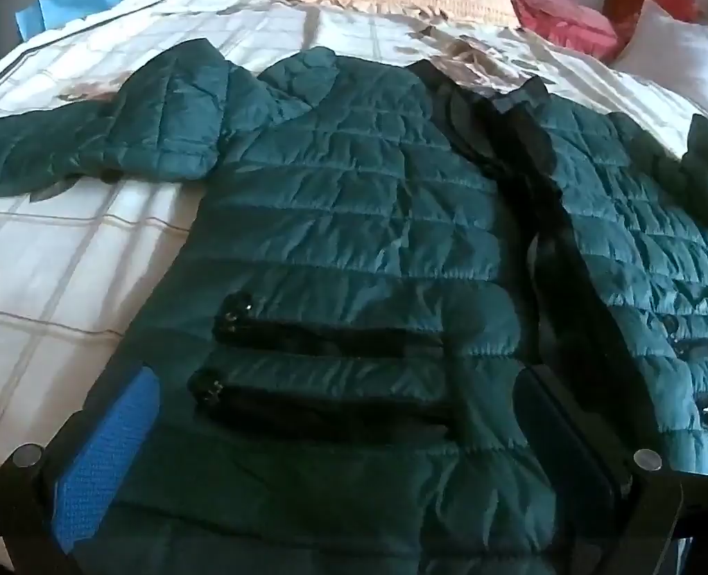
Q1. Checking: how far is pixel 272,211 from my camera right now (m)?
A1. 0.257 metres

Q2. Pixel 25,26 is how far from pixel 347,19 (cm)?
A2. 85.1 centimetres

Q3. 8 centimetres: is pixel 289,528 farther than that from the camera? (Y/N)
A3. Y

